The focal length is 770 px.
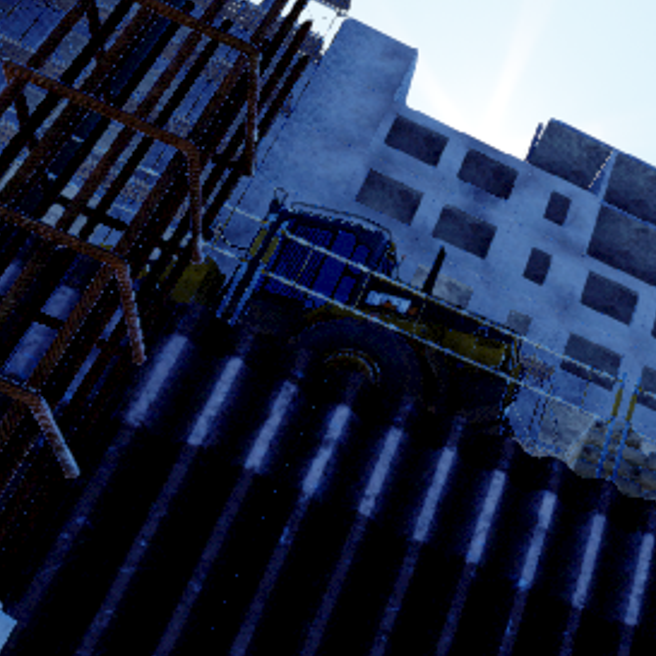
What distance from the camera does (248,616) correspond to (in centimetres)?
573

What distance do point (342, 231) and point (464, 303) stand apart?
27762 mm

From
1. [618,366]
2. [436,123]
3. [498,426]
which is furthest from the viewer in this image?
[436,123]

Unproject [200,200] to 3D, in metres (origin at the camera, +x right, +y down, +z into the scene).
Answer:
(-0.35, -0.35, 2.38)

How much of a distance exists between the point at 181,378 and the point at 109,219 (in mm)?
4230

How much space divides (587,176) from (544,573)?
42.6 m

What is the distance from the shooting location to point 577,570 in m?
6.24

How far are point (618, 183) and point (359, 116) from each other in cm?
1555

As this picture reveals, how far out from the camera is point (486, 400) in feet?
31.1

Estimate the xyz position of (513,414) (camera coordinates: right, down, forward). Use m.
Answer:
(8.44, 3.91, 33.99)

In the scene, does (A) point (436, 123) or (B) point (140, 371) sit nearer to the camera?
(B) point (140, 371)

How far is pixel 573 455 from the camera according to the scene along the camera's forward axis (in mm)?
8211

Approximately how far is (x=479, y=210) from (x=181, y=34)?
717 inches

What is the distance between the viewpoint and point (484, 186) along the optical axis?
43.7 metres

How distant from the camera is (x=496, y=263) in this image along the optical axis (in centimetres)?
3806

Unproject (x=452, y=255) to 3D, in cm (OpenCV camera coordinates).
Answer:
(618, -333, 3789)

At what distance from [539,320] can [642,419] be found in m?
6.83

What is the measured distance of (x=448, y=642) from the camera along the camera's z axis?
19.0 ft

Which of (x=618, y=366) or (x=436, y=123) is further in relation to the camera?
(x=436, y=123)

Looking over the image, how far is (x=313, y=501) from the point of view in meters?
6.29

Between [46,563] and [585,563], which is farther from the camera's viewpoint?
[585,563]

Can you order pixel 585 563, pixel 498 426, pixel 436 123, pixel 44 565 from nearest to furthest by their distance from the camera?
pixel 44 565 → pixel 585 563 → pixel 498 426 → pixel 436 123

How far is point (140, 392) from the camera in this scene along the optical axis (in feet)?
21.6
